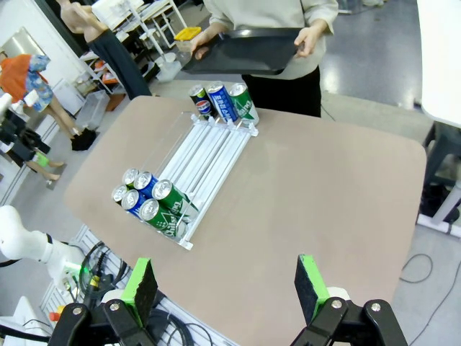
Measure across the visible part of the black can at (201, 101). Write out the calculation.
Physical span ≈ 11.2 cm
Endpoints: (193, 86), (210, 116)
Apparent span = √((210 - 193)² + (116 - 86)²) = 34 px
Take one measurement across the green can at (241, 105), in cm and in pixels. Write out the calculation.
Physical span ≈ 5.0 cm
Endpoints: (235, 108), (252, 101)
Apparent span = √((252 - 235)² + (108 - 101)²) = 18 px
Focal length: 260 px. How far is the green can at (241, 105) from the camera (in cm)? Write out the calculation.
Distance from the camera = focal length · physical span / apparent span = 260 · 5.0 / 18 = 72.2 cm
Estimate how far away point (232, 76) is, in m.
2.518
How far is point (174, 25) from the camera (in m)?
3.809
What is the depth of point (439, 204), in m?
1.172
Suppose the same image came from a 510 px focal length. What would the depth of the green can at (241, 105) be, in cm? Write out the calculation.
Distance from the camera = focal length · physical span / apparent span = 510 · 5.0 / 18 = 141.7 cm
